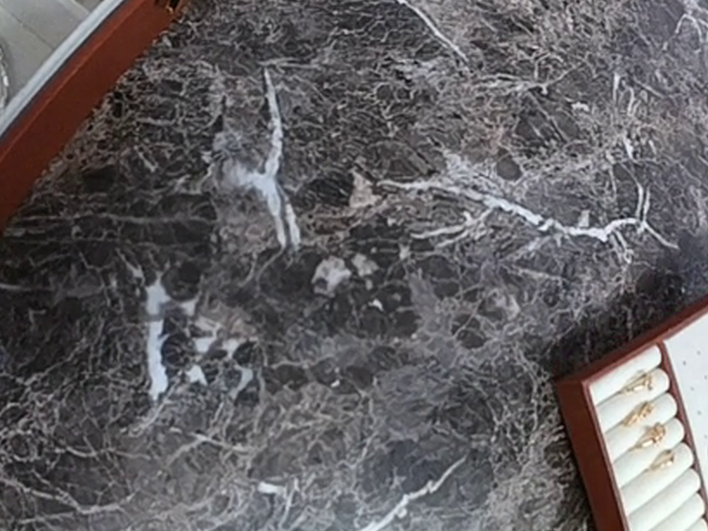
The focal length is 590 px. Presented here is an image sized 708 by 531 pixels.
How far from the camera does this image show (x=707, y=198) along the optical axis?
384 millimetres

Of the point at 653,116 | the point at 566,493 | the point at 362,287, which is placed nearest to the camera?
the point at 362,287

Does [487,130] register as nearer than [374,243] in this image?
No

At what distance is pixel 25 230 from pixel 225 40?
0.104m

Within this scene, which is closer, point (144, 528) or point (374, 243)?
point (144, 528)

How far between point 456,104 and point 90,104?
16.3 cm

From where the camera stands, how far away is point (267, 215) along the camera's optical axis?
0.214 m

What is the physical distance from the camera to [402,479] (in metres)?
0.227

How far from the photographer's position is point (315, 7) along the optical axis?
23.8cm

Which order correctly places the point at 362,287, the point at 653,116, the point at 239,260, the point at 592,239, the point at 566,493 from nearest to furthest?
the point at 239,260 → the point at 362,287 → the point at 566,493 → the point at 592,239 → the point at 653,116

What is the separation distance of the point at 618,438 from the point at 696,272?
165mm

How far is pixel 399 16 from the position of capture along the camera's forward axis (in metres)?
0.260

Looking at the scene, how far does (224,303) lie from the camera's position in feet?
0.663

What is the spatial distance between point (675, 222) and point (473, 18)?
0.633 feet

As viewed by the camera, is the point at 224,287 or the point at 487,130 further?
the point at 487,130

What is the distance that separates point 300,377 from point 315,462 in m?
0.032

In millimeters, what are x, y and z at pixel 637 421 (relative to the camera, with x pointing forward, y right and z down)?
(268, 143, 77)

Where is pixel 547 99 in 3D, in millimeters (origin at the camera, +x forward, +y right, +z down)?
(302, 105, -90)

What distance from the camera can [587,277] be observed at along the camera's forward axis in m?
0.298

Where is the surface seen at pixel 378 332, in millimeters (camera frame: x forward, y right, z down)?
(230, 9, 26)

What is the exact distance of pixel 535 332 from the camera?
27.3 cm

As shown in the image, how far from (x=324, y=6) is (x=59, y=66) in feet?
0.461

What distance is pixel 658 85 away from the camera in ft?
1.218
